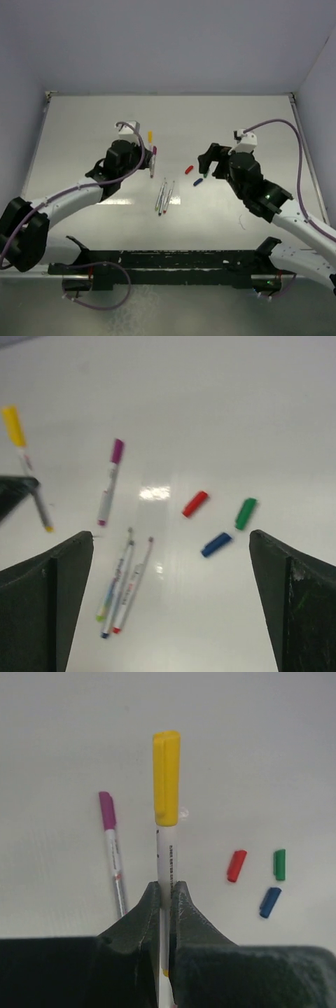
distance between the spot at (288, 685) and the purple-capped pen at (113, 854): 43.3 cm
the purple-capped pen at (113, 854) depth value: 27.5 cm
measured depth of the yellow-capped pen at (167, 776): 11.6 cm
real distance the yellow-capped pen at (167, 776) to the spot at (135, 797): 19.6 cm
distance between the spot at (150, 725) and the spot at (150, 921): 30.0 cm
line length the spot at (174, 849) to the spot at (203, 819): 20.5 cm
camera-to-spot at (135, 797) distance: 30.8 cm
